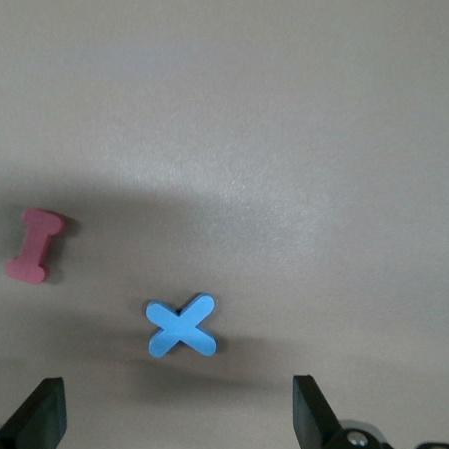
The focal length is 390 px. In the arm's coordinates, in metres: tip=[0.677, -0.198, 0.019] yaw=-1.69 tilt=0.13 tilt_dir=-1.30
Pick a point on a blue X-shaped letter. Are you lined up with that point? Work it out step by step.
Blue X-shaped letter: pixel (179, 327)
Where the gripper would land: (176, 363)
Error right in the picture ≈ 0.001 m
Error up in the picture ≈ 0.019 m
Picture right, in the arm's axes = (cos(yaw), sin(yaw)) = (cos(-1.69), sin(-1.69)) = (-0.119, -0.993)
Picture up, in the arm's axes = (-sin(yaw), cos(yaw)) = (0.993, -0.119)
Move = error right × picture right + error up × picture up = 0.001 × (-0.119, -0.993) + 0.019 × (0.993, -0.119) = (0.019, -0.003) m
New position = tip + move = (0.677, -0.198) + (0.019, -0.003) = (0.696, -0.201) m
Length of the move = √(0.019² + (-0.003)²) = 0.019 m
Lined up (within 0.02 m)? 0.019 < 0.02, so yes
